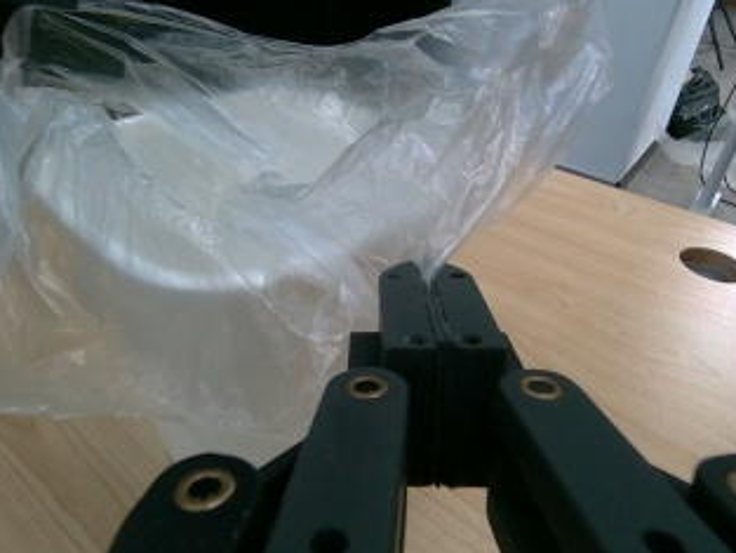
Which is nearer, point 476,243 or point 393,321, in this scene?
point 393,321

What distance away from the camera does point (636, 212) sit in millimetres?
472

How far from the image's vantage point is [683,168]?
1972mm

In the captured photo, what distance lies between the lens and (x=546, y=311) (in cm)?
35.5

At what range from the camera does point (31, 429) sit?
268 millimetres

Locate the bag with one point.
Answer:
(233, 109)

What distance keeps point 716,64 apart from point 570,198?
3.282 metres

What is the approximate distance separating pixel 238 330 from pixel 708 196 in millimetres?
1921

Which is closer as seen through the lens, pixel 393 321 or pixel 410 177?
pixel 393 321

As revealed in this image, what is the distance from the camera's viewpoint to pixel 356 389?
2.86 inches

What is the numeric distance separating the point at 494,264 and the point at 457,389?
33.1cm

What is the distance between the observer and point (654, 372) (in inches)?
12.23

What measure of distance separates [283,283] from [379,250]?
2.8 centimetres

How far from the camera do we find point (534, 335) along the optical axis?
0.336 m

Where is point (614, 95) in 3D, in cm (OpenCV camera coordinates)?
(81.5, -59.8, 166.3)

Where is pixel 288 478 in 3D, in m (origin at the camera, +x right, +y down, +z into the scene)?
(-0.010, 0.025, 0.064)

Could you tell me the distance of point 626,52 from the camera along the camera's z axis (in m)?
1.581

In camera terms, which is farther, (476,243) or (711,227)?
(711,227)
